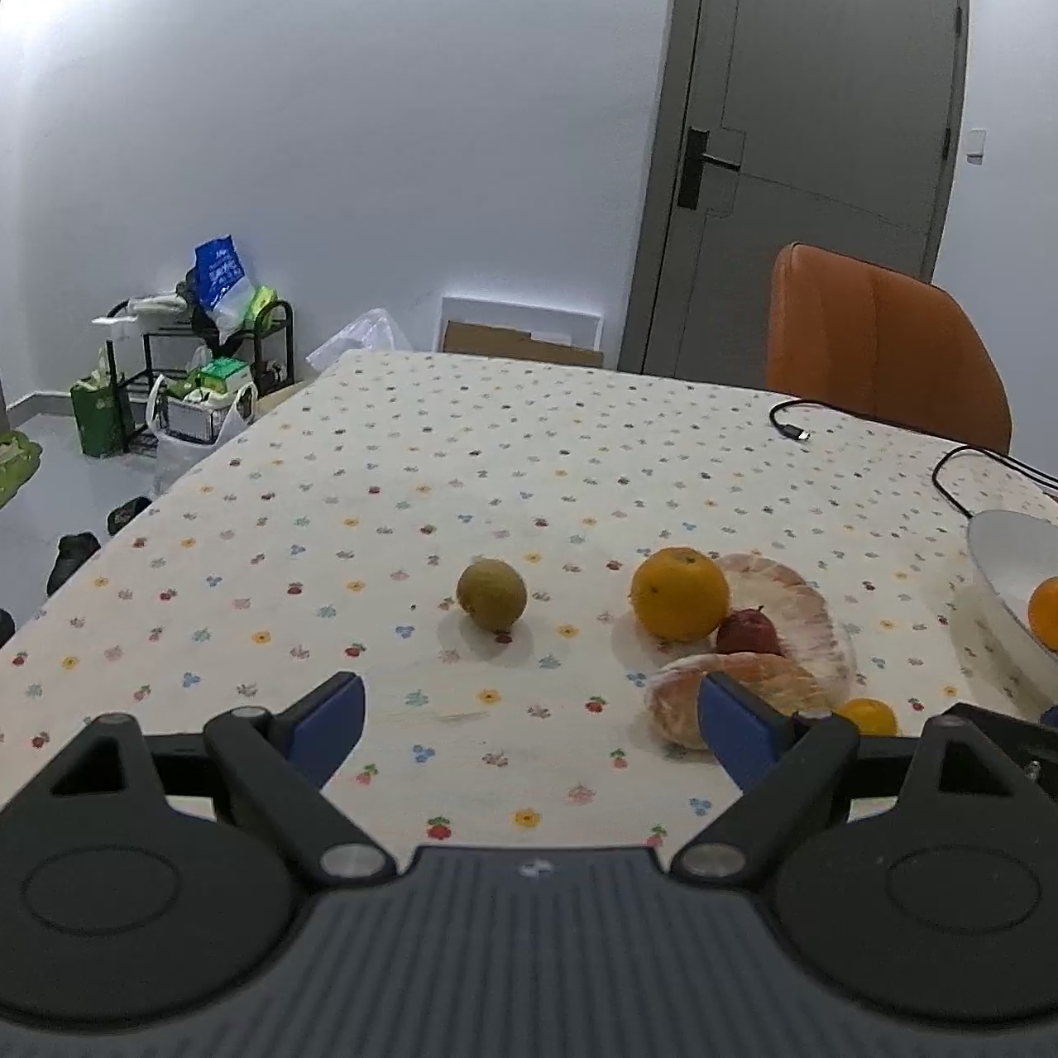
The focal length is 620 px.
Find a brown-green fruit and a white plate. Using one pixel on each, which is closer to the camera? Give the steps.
Brown-green fruit: pixel (492, 593), depth ≈ 22.6 cm
White plate: pixel (1017, 552), depth ≈ 29.8 cm
Depths: 22.6 < 29.8
Answer: brown-green fruit
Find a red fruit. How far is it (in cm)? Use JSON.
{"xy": [745, 630], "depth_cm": 22.6}
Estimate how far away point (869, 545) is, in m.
0.33
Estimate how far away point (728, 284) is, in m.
1.55
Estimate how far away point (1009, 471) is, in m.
0.50
